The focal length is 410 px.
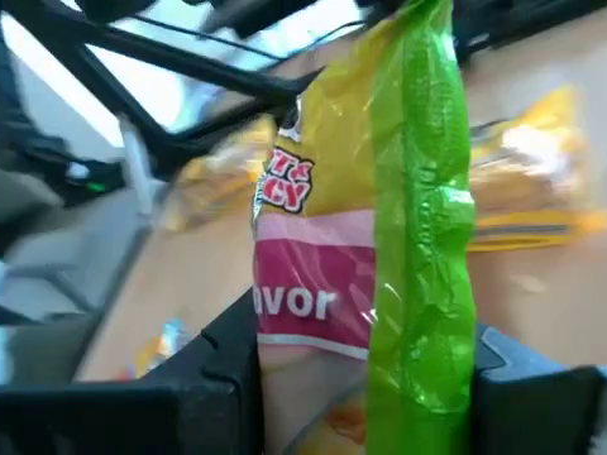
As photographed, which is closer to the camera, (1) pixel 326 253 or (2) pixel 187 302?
(1) pixel 326 253

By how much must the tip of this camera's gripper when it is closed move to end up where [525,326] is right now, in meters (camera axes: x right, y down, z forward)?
(0.114, 0.036, 0.118)

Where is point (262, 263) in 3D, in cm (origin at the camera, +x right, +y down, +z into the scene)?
(-0.8, 0.7, 7.6)

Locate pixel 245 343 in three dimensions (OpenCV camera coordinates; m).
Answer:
(-0.010, 0.020, 0.071)

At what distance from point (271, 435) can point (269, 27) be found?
0.745 m

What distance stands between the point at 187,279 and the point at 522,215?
30.9 centimetres

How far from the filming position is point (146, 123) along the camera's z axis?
0.539m

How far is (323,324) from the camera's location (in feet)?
0.229

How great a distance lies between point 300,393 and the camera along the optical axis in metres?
0.071

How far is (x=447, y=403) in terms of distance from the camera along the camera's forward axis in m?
0.062

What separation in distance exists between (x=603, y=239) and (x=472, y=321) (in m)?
0.222

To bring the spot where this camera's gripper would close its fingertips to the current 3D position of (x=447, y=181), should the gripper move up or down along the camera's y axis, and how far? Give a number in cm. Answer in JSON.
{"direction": "up", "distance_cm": 2.6}

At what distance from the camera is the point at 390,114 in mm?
70

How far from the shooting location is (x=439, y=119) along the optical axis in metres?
0.069

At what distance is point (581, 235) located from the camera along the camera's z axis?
24.1 centimetres

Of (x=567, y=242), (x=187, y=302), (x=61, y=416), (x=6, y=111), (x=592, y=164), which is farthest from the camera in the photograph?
(x=6, y=111)

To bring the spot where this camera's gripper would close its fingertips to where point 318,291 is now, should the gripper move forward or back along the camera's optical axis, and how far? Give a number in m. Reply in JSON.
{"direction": "back", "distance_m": 0.039}

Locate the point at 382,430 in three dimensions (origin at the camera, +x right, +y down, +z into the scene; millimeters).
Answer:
(12, 32, 65)

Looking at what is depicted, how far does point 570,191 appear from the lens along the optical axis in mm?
227

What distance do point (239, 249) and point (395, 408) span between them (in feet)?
1.142

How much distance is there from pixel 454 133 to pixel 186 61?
456mm

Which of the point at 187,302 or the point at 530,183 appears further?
the point at 187,302

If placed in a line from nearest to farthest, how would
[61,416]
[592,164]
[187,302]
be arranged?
[61,416], [592,164], [187,302]

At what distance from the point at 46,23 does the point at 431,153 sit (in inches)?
20.69

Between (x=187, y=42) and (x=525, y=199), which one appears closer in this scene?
(x=525, y=199)

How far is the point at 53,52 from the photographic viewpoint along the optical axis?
465 mm

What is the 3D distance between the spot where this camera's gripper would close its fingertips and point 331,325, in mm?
40
